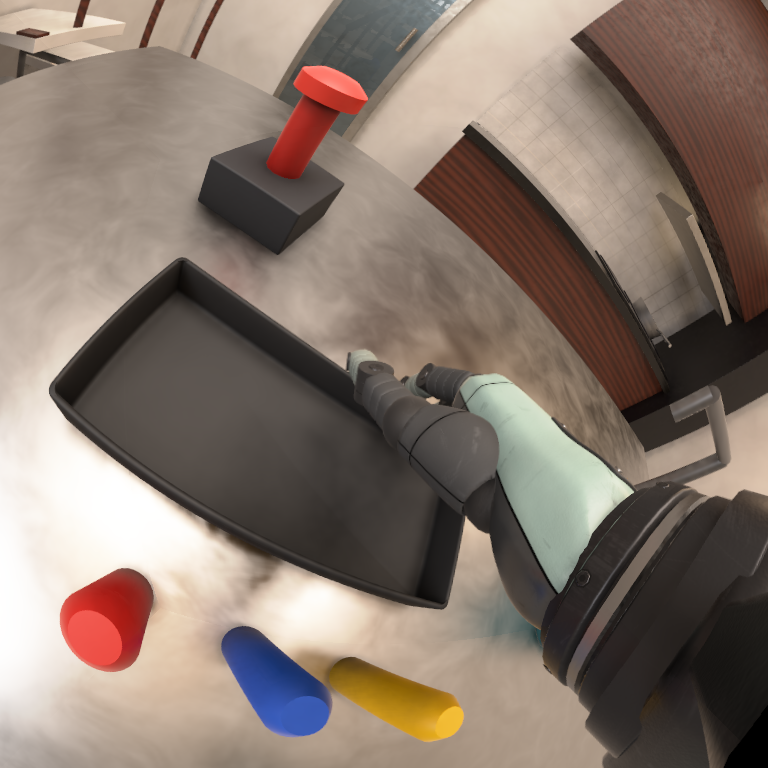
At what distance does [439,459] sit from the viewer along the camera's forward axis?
0.10m

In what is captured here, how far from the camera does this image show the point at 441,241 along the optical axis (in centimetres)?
47.8

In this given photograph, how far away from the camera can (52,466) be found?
11.0 centimetres

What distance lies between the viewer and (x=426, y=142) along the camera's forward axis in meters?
1.68

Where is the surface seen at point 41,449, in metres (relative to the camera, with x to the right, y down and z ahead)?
(-0.186, 0.036, 0.108)

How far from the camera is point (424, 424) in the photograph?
0.363 feet

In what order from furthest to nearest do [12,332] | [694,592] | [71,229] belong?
[71,229] > [12,332] > [694,592]

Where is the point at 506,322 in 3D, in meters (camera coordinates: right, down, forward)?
(0.190, -0.096, 0.485)

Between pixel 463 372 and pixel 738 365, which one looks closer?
pixel 463 372

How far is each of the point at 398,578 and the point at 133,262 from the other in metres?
0.30

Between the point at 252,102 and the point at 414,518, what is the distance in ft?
2.06

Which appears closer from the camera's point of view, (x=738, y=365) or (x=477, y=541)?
(x=477, y=541)

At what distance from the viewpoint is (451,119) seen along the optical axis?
4.989 feet

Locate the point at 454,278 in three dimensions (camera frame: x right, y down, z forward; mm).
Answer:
(99, -148, 443)

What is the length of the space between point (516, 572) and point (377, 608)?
0.16 m

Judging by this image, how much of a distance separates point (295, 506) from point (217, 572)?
2.47 inches

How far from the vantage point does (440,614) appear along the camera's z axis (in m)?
0.21

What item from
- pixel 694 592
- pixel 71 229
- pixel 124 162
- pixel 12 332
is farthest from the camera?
pixel 124 162

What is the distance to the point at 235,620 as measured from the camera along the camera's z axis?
0.14m

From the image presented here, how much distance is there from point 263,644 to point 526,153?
2.27m

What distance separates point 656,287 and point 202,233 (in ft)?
9.07

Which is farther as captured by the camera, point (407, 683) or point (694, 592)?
point (407, 683)

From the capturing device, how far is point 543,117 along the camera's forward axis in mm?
1329
